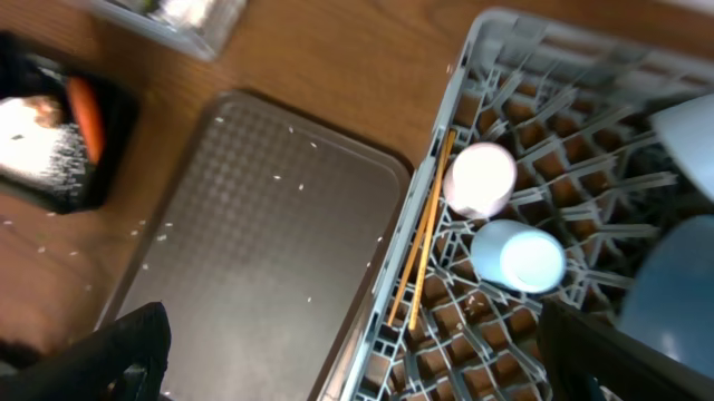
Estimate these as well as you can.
[INFO] range to the surface at (644, 130): 16.0 in
[INFO] range to the surface at (210, 164): 18.9 in
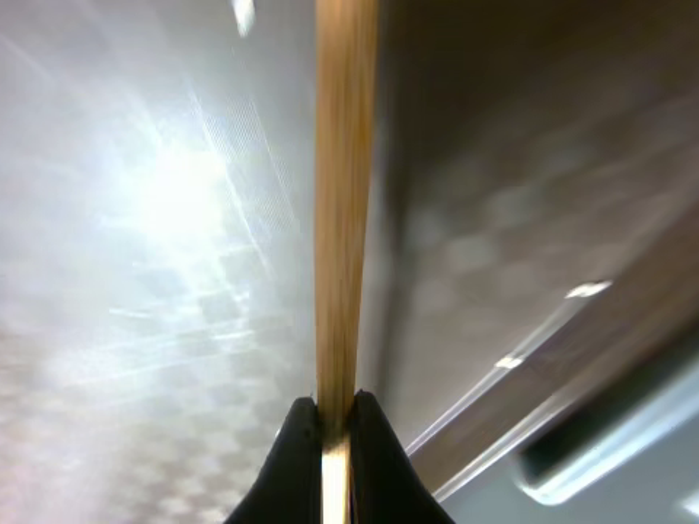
[INFO] range to the surface at (616, 245): 5.2 in
[INFO] range to the surface at (584, 104): 4.4 in
